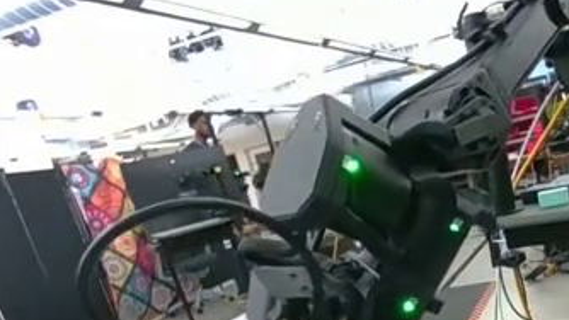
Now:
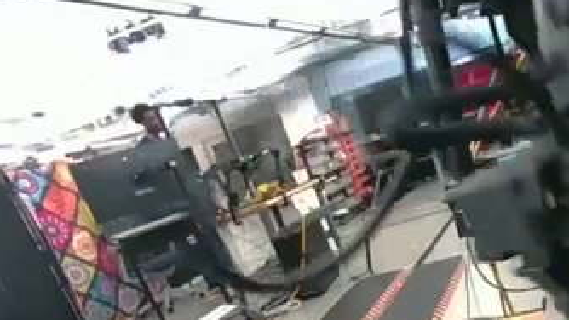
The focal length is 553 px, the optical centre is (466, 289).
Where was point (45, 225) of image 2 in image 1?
[91, 219]
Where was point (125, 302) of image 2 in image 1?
[157, 299]
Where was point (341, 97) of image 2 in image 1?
hidden
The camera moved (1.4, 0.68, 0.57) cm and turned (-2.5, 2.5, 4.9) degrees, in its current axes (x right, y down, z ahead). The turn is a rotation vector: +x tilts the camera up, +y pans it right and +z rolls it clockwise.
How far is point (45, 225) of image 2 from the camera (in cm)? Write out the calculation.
Same point in image 1: (91, 219)
Lens distortion: too large to triangulate
Depth by eye: about 415.9 cm
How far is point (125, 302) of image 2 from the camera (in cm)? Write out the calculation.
Same point in image 1: (157, 299)
Lens distortion: small
With the camera's turn undone = (157, 299) rotated by (2.5, -2.5, -4.9) degrees = (126, 303)
Shift in x = 126 - 125 = 1 px, too small to triangulate
Depth by eye: about 456.6 cm
